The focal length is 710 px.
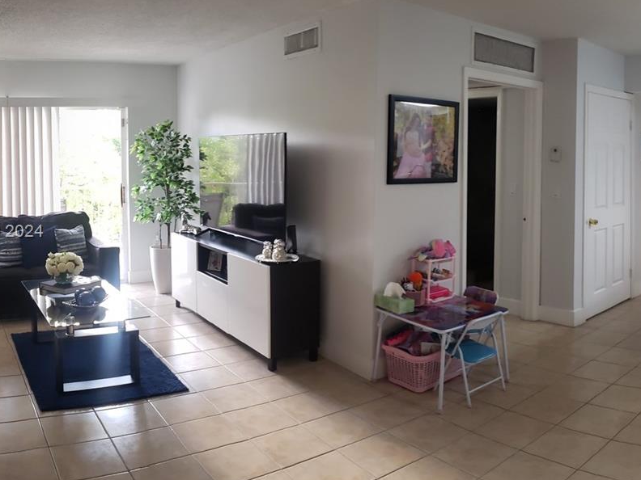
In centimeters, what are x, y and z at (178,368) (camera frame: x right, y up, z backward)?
(-89, -83, -476)

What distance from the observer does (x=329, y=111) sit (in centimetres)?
468

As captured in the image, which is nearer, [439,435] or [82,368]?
[439,435]

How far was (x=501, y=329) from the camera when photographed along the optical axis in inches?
167

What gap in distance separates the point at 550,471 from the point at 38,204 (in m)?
6.18

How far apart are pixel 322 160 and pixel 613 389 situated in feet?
7.73

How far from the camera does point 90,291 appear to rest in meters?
4.81

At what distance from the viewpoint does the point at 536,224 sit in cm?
548

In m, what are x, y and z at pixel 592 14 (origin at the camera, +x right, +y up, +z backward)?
(1.72, 1.44, -4.28)

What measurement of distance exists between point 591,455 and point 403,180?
6.49 feet

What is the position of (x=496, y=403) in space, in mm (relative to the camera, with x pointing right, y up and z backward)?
(983, -916, -3865)

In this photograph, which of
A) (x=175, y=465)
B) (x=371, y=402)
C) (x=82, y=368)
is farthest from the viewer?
(x=82, y=368)

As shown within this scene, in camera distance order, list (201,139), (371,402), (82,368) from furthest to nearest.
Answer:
(201,139), (82,368), (371,402)

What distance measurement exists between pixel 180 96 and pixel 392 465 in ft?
18.1

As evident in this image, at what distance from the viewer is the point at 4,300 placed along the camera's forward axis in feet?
20.7

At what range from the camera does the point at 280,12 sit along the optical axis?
476 centimetres

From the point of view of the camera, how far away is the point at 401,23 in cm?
423

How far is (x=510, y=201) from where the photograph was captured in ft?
18.9

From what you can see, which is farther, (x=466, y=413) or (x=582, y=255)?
(x=582, y=255)

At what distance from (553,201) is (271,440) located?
3.07 metres

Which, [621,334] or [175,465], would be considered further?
[621,334]

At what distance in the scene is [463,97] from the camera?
4.68 m

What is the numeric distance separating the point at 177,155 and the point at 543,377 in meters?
4.15
